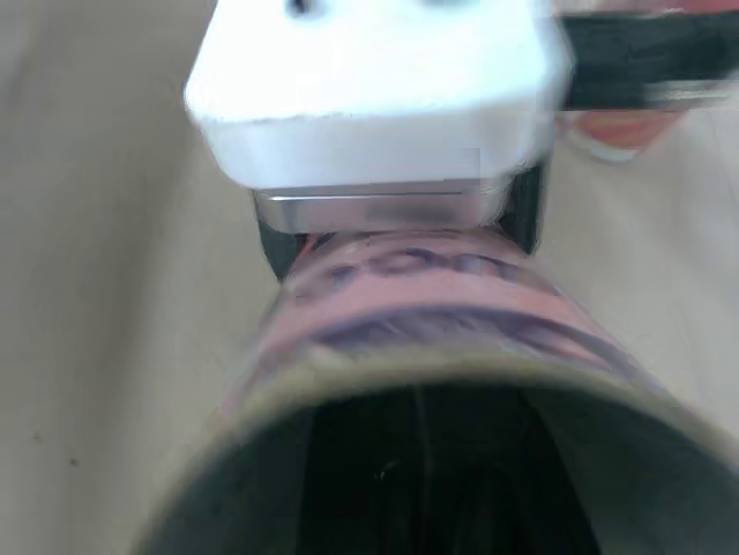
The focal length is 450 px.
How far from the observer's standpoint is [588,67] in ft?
0.206

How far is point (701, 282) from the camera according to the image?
211 mm

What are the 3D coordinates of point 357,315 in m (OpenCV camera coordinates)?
(-0.002, 0.004, 0.056)

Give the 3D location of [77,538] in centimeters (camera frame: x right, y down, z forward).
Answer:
(-9.6, 8.4, 14.7)

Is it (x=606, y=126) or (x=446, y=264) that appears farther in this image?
(x=606, y=126)

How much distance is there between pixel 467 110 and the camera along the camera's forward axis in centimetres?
5.1

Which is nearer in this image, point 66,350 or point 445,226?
point 445,226

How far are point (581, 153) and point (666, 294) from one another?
79mm

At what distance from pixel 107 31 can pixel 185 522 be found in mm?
240

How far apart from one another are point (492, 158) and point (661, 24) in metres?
0.033

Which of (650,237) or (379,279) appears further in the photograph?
(650,237)

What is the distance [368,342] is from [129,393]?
0.479 ft

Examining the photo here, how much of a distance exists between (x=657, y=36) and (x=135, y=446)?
181 millimetres

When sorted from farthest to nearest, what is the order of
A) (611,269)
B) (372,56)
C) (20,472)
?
(611,269), (20,472), (372,56)

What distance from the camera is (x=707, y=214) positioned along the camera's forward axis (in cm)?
22.5

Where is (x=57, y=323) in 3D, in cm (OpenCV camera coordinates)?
(-11.8, 1.6, 16.9)

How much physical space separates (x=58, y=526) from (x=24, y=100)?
17.6cm

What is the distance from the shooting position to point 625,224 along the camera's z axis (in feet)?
0.711

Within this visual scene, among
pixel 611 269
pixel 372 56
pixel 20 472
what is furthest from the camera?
pixel 611 269

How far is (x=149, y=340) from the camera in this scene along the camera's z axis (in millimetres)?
171

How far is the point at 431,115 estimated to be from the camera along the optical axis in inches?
2.04

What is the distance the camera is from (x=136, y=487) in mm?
154

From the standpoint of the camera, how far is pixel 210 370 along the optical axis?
0.170 m
